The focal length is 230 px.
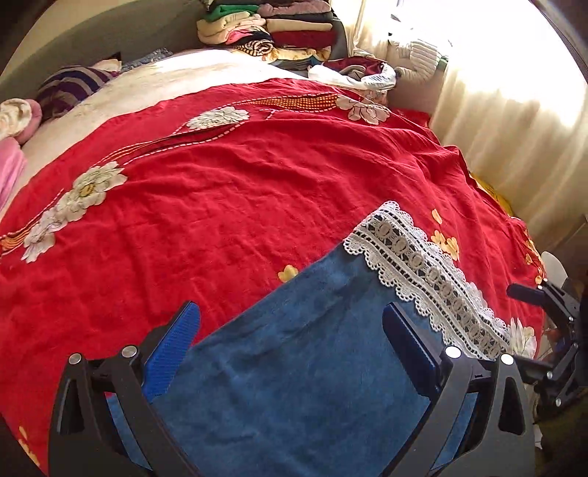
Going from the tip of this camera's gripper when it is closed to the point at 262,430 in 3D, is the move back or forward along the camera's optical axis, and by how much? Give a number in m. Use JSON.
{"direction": "back", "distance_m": 0.031}

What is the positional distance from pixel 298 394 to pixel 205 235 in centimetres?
14.4

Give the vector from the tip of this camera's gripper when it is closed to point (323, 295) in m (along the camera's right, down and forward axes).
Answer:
(0.022, 0.002, 0.020)

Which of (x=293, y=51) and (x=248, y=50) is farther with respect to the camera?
(x=293, y=51)

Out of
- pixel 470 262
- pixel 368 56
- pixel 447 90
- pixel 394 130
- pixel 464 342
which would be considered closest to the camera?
pixel 464 342

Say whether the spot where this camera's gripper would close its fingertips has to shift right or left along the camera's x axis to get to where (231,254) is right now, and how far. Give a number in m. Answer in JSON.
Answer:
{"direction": "left", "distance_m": 0.049}

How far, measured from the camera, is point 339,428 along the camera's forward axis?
101mm

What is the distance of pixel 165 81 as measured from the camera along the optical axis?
51.6cm

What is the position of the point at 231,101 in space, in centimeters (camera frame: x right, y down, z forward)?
(-11.3, -26.2, 34.9)

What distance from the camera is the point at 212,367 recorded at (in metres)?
0.118

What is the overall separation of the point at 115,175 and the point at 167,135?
0.340ft

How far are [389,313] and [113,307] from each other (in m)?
0.195

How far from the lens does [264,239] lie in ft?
0.629

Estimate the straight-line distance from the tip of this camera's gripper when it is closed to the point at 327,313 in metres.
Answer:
0.031

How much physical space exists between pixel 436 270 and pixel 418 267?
0.055 feet

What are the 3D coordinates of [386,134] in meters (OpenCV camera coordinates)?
(0.138, -0.156, 0.281)

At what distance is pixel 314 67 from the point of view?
1.129 meters

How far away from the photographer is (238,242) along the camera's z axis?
18.5 cm

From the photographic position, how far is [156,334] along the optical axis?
74mm

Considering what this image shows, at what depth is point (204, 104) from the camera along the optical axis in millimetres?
343

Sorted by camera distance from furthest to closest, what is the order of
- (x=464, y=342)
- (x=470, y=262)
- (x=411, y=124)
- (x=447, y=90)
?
(x=447, y=90)
(x=411, y=124)
(x=470, y=262)
(x=464, y=342)

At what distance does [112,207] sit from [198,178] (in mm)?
105

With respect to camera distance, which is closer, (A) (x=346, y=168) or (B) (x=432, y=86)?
(A) (x=346, y=168)

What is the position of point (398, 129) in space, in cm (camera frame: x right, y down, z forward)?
(16.6, -17.6, 29.3)

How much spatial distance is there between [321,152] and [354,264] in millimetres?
167

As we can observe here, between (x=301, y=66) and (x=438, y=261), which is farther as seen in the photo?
(x=301, y=66)

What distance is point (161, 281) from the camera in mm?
154
